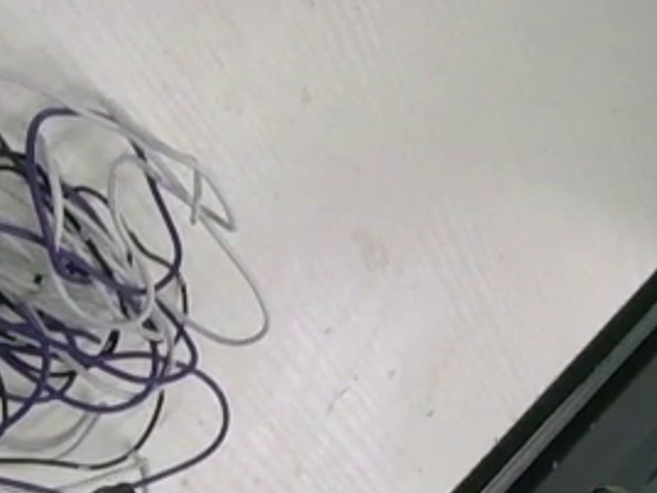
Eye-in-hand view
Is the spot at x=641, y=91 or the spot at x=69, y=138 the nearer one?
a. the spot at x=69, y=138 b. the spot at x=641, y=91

a.

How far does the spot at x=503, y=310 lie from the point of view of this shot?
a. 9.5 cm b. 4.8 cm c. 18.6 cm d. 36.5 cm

d.

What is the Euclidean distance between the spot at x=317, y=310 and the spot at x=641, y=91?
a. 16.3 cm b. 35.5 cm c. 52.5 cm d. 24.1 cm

a.

